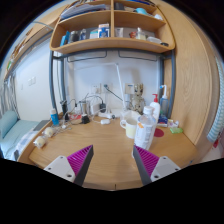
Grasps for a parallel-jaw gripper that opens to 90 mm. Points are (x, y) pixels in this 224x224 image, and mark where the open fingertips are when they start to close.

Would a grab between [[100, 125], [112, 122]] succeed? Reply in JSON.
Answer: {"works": false, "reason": "slips"}

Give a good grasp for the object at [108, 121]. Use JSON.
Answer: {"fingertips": [[98, 124], [112, 121]]}

